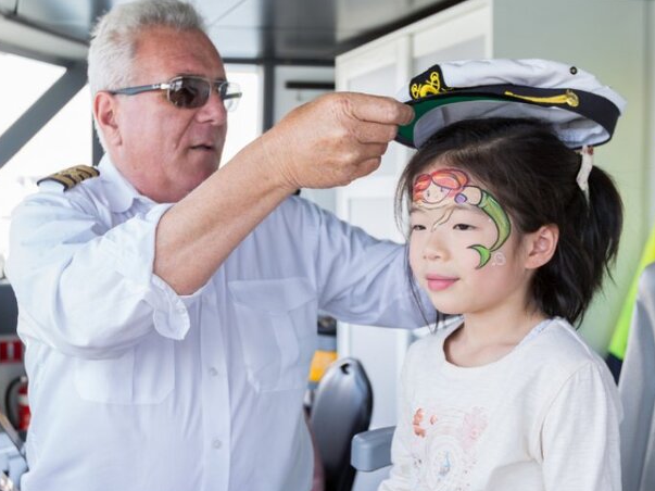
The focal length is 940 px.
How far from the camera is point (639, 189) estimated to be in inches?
157

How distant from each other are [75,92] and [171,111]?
4.36m

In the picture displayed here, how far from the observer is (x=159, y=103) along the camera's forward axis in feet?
6.07

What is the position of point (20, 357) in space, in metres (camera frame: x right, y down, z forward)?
(-1.69, 0.62, 5.07)

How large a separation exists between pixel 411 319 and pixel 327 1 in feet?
8.49

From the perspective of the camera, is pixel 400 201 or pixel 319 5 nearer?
pixel 400 201

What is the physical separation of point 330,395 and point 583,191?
1.82 m

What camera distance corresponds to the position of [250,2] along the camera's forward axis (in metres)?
4.32

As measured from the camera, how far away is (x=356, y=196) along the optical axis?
5478mm

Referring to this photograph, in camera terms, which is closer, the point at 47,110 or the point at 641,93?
the point at 641,93

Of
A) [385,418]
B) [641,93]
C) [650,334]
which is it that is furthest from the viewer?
[385,418]

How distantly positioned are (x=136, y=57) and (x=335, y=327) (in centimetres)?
413

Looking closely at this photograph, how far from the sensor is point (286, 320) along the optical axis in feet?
6.23

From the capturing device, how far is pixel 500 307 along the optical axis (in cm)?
155

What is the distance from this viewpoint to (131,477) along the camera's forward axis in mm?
1694

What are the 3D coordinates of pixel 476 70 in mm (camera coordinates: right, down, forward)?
(231, -273, 1481)

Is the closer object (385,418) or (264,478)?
(264,478)

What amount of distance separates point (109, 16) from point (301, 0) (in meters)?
2.42

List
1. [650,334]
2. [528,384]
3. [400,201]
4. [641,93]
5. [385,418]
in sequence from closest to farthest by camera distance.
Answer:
[528,384] → [400,201] → [650,334] → [641,93] → [385,418]

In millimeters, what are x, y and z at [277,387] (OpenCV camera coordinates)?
(-97, 276, 1823)

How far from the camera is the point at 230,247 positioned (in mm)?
1391

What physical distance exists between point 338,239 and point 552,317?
61cm

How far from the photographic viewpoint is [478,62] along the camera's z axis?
149 cm
